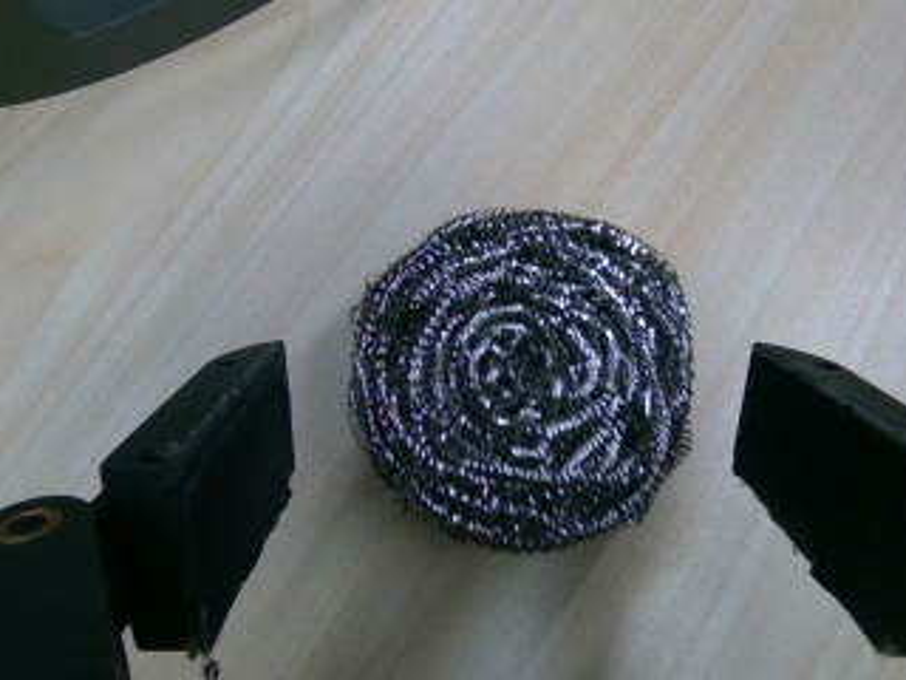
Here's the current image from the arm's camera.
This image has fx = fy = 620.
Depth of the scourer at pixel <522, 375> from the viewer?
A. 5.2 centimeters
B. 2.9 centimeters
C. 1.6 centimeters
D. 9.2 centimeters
D
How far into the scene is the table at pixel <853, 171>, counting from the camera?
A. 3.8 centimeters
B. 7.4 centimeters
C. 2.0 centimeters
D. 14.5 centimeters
D
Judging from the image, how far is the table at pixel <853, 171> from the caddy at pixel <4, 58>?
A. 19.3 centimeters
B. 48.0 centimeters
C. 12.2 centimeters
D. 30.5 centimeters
A
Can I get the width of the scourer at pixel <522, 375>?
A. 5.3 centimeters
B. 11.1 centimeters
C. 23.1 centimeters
A
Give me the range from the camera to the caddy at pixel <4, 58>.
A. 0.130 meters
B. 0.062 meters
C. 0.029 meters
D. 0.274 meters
A
